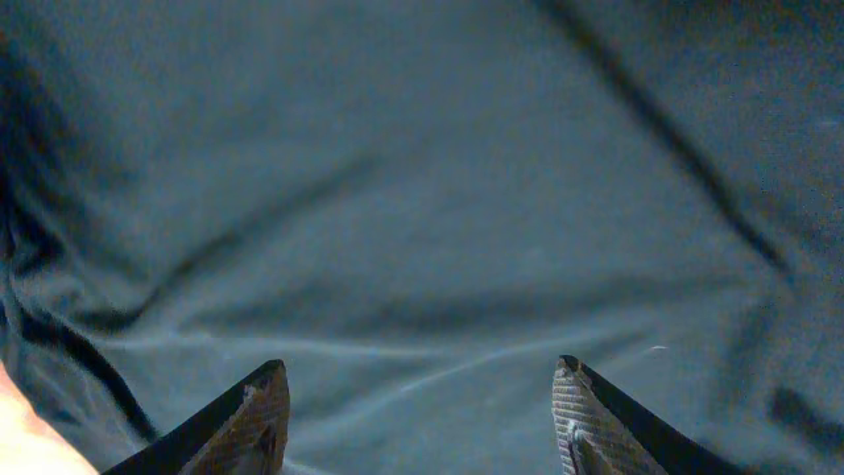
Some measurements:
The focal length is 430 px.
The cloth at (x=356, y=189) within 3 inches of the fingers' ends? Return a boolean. False
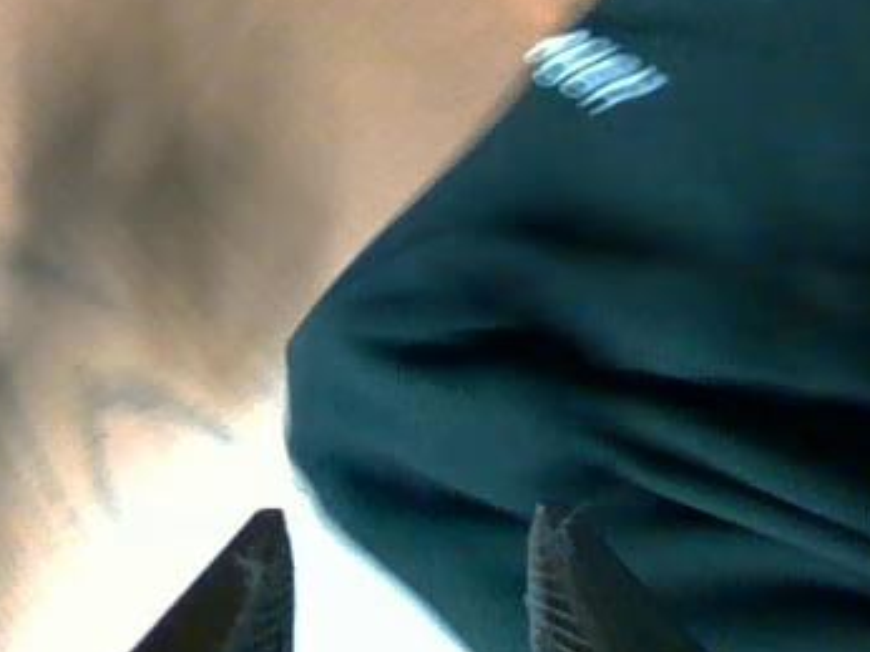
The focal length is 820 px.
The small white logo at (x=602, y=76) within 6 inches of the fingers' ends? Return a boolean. False
